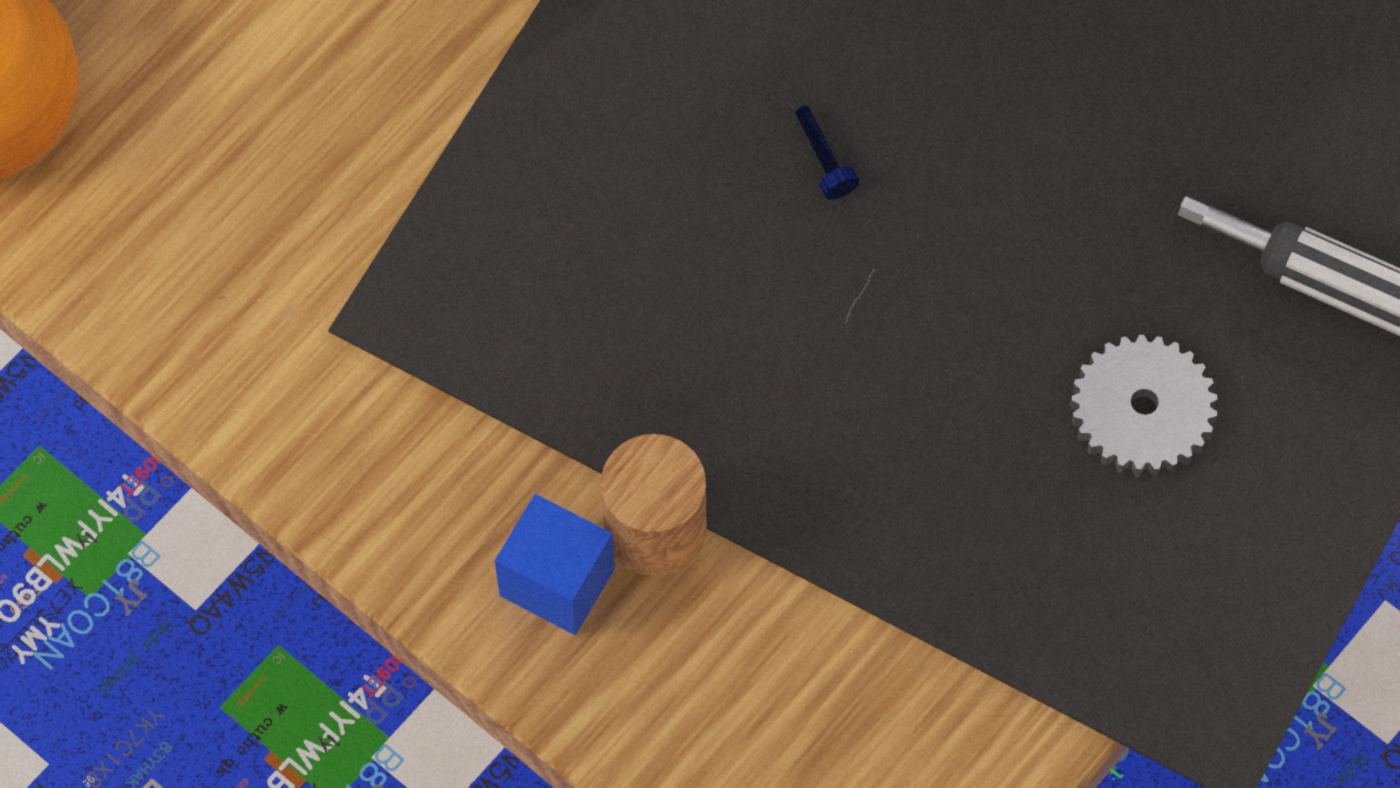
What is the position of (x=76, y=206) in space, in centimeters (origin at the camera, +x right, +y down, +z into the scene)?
(-23.4, -7.0, 163.3)

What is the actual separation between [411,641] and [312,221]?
17.2 cm

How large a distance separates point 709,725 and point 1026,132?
263 millimetres

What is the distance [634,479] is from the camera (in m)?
1.538

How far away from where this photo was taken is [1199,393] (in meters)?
1.590

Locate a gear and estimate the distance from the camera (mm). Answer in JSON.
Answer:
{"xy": [1135, 430], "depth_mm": 1584}

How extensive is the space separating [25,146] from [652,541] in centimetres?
27.7

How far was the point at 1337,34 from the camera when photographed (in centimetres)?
165.5

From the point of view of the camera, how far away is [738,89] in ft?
5.405

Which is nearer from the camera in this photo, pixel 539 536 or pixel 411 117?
pixel 539 536

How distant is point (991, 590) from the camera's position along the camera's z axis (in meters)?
1.569

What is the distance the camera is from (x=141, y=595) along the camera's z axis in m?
2.217

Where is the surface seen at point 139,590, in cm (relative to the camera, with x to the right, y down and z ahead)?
(-28.6, 10.0, 221.8)

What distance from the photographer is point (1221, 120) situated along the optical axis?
5.384ft

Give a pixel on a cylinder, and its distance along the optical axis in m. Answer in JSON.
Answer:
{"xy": [654, 504], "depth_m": 1.534}

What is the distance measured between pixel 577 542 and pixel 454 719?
665 mm

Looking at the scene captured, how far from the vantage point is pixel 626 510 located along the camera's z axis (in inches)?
60.37
